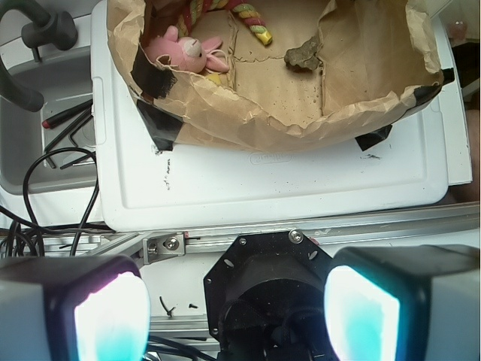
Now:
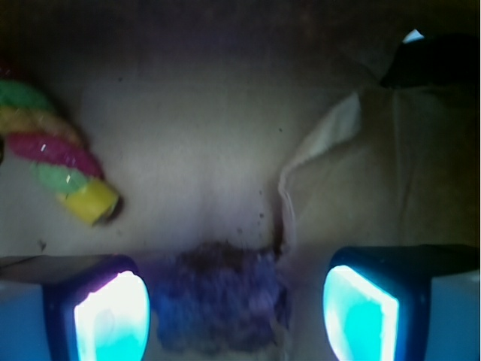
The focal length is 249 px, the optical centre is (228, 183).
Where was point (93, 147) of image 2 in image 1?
[264, 25]
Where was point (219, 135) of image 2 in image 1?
[299, 20]
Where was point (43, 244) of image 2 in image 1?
[250, 52]
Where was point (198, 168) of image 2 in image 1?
[293, 30]
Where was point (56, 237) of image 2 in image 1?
[254, 50]
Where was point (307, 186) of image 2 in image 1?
[326, 31]
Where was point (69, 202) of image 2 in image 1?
[262, 35]
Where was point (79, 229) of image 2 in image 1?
[260, 47]
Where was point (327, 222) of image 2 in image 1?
[334, 43]
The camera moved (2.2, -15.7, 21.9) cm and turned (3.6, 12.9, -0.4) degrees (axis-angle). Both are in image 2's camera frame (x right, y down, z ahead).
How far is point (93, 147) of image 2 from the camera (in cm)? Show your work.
In image 1: (264, 25)
Lens distortion: too large to triangulate
Estimated depth ≈ 8.1 cm
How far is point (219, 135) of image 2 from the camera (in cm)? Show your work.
In image 1: (299, 20)
Lens distortion: too large to triangulate
Estimated depth ≈ 8.8 cm
